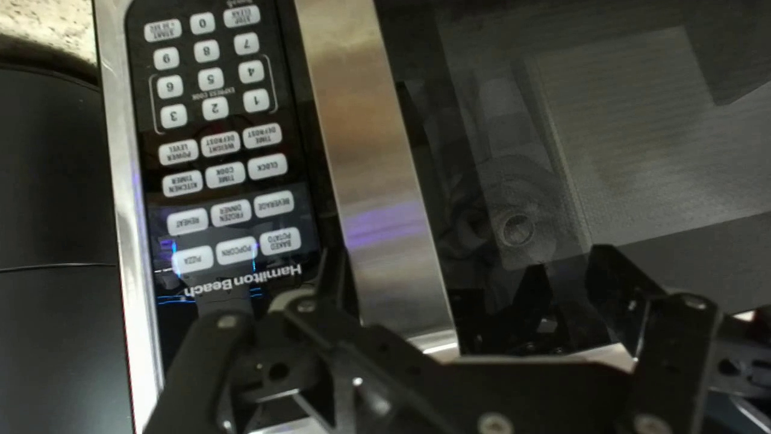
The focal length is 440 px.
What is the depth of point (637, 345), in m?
0.13
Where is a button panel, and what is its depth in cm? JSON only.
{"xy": [216, 139], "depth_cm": 20.0}
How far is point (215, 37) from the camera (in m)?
0.21
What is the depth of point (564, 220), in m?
0.19
